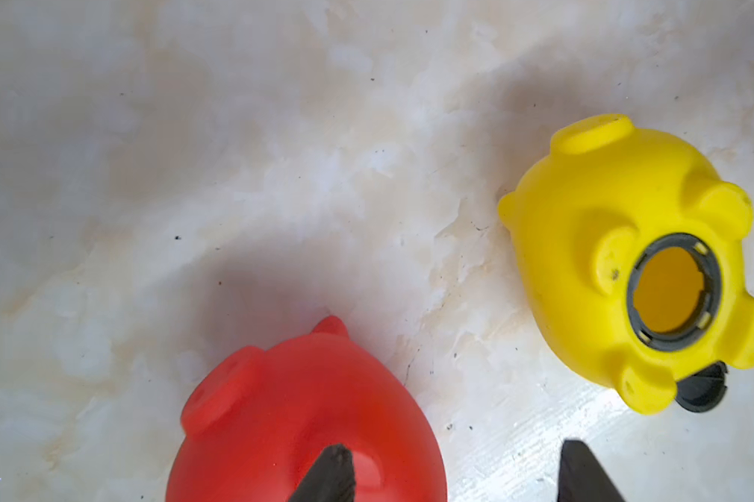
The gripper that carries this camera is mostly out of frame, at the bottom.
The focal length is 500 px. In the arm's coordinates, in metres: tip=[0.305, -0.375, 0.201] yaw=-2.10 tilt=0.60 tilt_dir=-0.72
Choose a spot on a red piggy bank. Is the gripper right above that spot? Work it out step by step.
Red piggy bank: pixel (301, 397)
Going straight down, the gripper lands at: (404, 330)
Gap right in the image ≈ -0.042 m
Gap up in the image ≈ -0.011 m
Image right, in the arm's axes = (cos(yaw), sin(yaw)) = (cos(-2.10), sin(-2.10)) = (-0.505, -0.863)
Image up, in the arm's axes = (-sin(yaw), cos(yaw)) = (0.863, -0.505)
Move = gap right × image right + gap up × image up = -0.042 × (-0.505, -0.863) + (-0.011) × (0.863, -0.505) = (0.012, 0.042) m
Goal = tip + move = (0.305, -0.375) + (0.012, 0.042) = (0.317, -0.333) m
Length of the move = √(0.012² + 0.042²) = 0.044 m
Lined up (within 0.02 m)? 0.044 ≥ 0.02, so no
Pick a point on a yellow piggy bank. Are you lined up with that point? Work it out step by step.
Yellow piggy bank: pixel (625, 220)
Going straight down, the gripper lands at: (404, 330)
Gap right in the image ≈ 0.081 m
Gap up in the image ≈ 0.051 m
Image right, in the arm's axes = (cos(yaw), sin(yaw)) = (cos(-2.10), sin(-2.10)) = (-0.505, -0.863)
Image up, in the arm's axes = (-sin(yaw), cos(yaw)) = (0.863, -0.505)
Move = gap right × image right + gap up × image up = 0.081 × (-0.505, -0.863) + 0.051 × (0.863, -0.505) = (0.003, -0.096) m
Goal = tip + move = (0.305, -0.375) + (0.003, -0.096) = (0.308, -0.471) m
Length of the move = √(0.003² + (-0.096)²) = 0.096 m
Lined up (within 0.02 m)? 0.096 ≥ 0.02, so no
